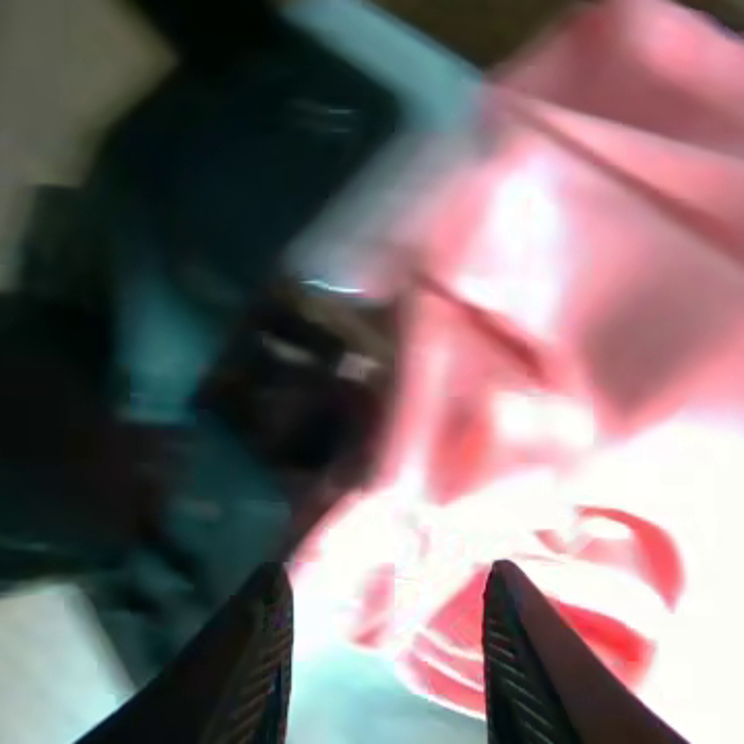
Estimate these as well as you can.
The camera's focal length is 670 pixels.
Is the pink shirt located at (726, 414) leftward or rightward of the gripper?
It's right for the pink shirt located at (726, 414).
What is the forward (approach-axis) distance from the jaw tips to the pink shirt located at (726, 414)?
Approx. 10.4 cm.
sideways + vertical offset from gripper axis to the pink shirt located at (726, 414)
You'd move 10.0 cm right and 2.3 cm down.
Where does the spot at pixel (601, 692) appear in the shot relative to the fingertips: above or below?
In the shot, the spot at pixel (601, 692) is below the fingertips.
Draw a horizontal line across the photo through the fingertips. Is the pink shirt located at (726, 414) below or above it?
In the photo, the pink shirt located at (726, 414) is above the fingertips.
